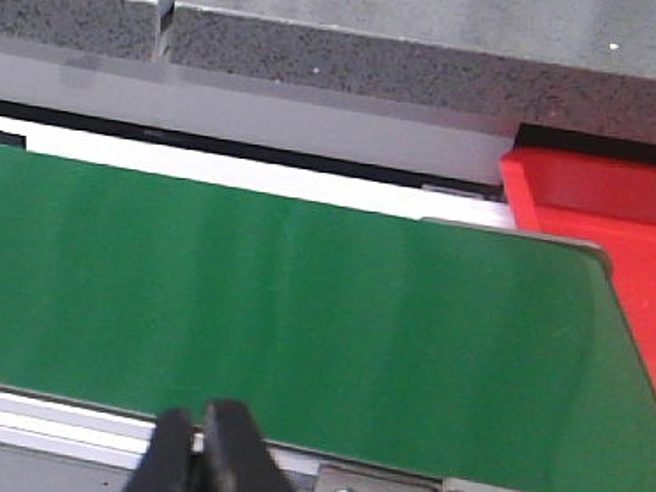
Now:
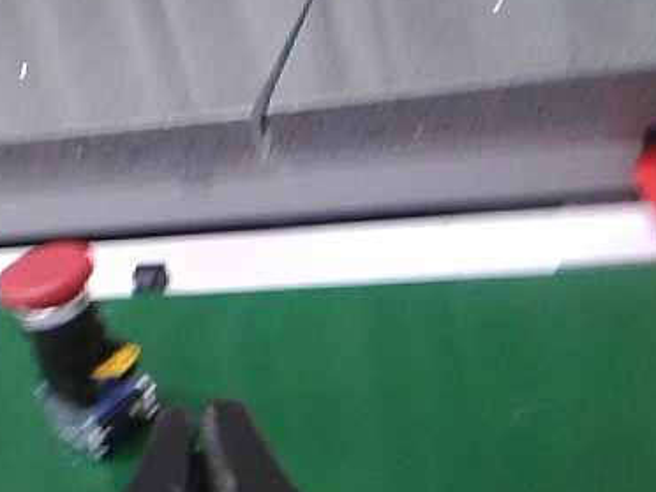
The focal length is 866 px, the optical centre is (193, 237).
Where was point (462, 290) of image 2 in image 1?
[326, 218]
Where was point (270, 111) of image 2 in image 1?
[178, 5]
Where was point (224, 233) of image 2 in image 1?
[95, 127]
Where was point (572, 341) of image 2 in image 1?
[418, 285]
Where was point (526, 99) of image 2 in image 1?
[423, 64]
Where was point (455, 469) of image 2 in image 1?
[282, 377]
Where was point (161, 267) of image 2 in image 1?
[22, 138]
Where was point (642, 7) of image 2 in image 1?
[547, 13]
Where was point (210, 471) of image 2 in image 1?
on the gripper
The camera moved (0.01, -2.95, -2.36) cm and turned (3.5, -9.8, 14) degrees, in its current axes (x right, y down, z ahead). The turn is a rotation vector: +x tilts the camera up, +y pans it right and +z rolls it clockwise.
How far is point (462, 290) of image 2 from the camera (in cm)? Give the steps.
Same point in image 1: (326, 218)
Lens distortion: small
Corrected for the turn = (326, 218) rotated by (-3.5, 9.8, -14) degrees = (479, 219)
Disparity in y = 219 - 290 = -71 px
Pixels from centre = 219 - 237 = -18 px
Depth = (focal length × move down - pixels from centre × move ahead) / disparity = (866 × (-2.95) - (-18) × (-2.36)) / (-71) = (-2554.7 - 42.48) / (-71) = -2597.18 / (-71) = 36.6 cm
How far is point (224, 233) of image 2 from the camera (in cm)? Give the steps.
Same point in image 1: (95, 127)
Lens distortion: small
Corrected for the turn = (95, 127) rotated by (-3.5, 9.8, -14) degrees = (225, 189)
Disparity in y = 189 - 233 = -44 px
Pixels from centre = 189 - 237 = -48 px
Depth = (focal length × move down - pixels from centre × move ahead) / disparity = (866 × (-2.95) - (-48) × (-2.36)) / (-44) = (-2554.7 - 113.28) / (-44) = -2667.98 / (-44) = 60.6 cm
